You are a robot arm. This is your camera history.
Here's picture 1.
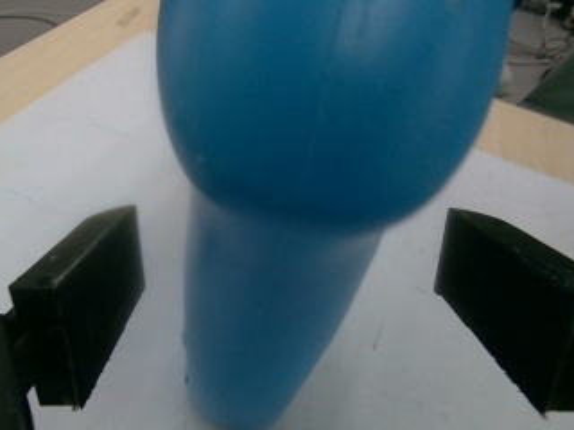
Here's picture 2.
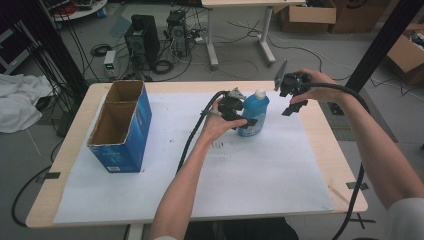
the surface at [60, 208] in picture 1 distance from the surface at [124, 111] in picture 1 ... 3.7 inches
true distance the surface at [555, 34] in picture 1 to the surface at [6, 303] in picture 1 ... 98.0 inches
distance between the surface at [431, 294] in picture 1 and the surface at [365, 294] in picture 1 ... 1.5 inches
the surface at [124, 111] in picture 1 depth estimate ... 10.6 inches
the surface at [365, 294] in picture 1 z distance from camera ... 8.3 inches
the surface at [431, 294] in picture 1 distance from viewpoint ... 8.6 inches
